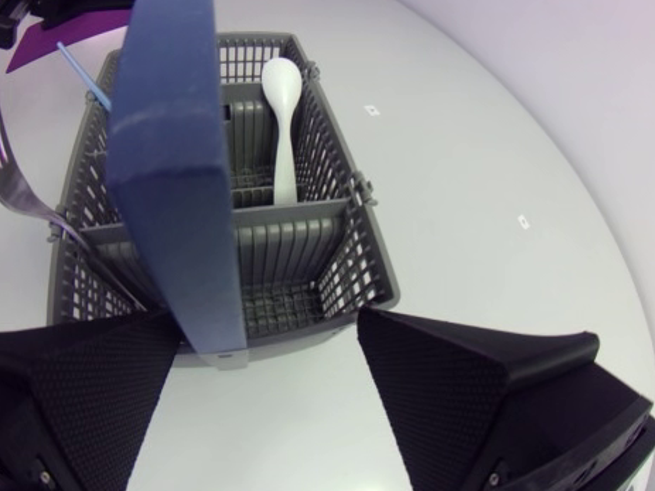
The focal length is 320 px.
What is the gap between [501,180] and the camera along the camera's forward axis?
373 mm

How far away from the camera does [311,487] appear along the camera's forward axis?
185mm

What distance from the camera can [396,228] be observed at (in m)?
0.30

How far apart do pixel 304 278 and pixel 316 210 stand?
2.96 inches

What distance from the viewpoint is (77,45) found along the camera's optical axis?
1.118ft

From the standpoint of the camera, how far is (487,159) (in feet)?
1.26

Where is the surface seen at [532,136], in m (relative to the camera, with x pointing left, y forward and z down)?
(-0.367, 0.457, -0.180)

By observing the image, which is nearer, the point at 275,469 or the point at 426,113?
the point at 275,469

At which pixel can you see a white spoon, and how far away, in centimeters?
(280,92), 19.4 centimeters

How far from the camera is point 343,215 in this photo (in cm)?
17.6

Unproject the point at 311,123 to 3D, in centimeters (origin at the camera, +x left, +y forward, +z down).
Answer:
(0.9, 20.3, -8.1)

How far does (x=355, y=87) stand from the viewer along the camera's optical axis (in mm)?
389

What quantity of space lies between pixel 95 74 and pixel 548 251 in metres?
0.65

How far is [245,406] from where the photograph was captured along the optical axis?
20.2cm

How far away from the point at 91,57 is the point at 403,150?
0.48 meters

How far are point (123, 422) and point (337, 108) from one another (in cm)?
37.0

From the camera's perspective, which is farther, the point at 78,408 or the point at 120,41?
the point at 120,41

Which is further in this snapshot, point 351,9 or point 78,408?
point 351,9
